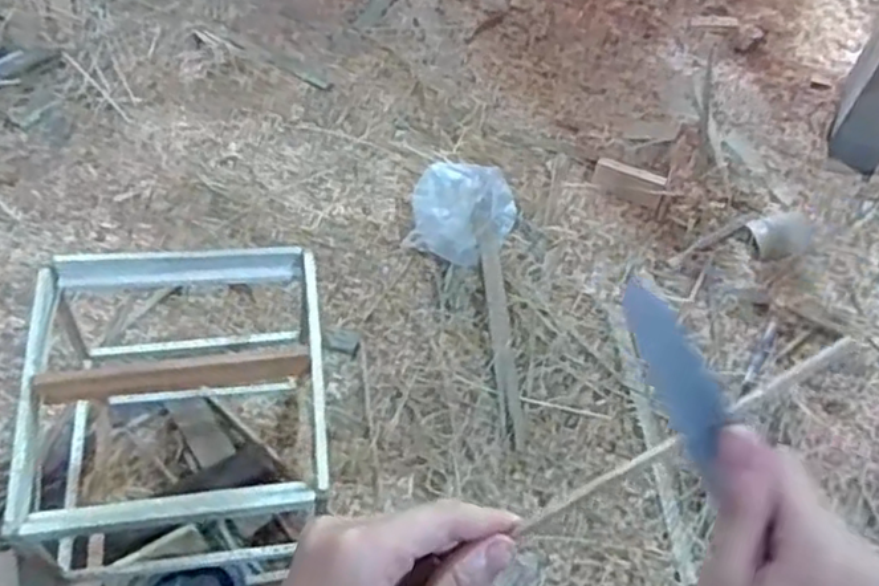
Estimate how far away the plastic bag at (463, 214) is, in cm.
114.0
